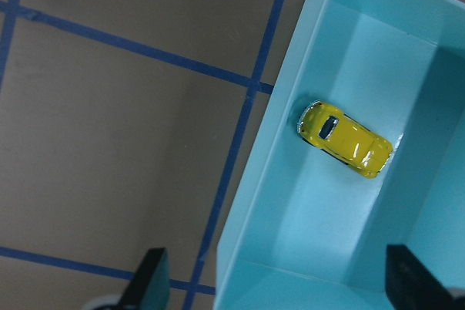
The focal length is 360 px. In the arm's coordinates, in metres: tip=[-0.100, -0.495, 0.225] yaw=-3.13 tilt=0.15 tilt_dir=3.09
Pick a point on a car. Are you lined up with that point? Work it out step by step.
Car: at (324, 125)
Where the gripper would land: (227, 153)
Error right in the image ≈ 0.094 m
Error up in the image ≈ 0.031 m
Image right, in the arm's axes = (cos(yaw), sin(yaw)) = (cos(-3.13), sin(-3.13)) = (-1.000, -0.012)
Image up, in the arm's axes = (-sin(yaw), cos(yaw)) = (0.012, -1.000)
Move = error right · image right + error up · image up = 0.094 · (-1.000, -0.012) + 0.031 · (0.012, -1.000) = (-0.094, -0.032) m
Target = tip + move = (-0.100, -0.495) + (-0.094, -0.032) = (-0.194, -0.527) m
Length of the move = √((-0.094)² + (-0.032)²) = 0.099 m
Lined up (within 0.02 m)? 0.099 ≥ 0.02, so no
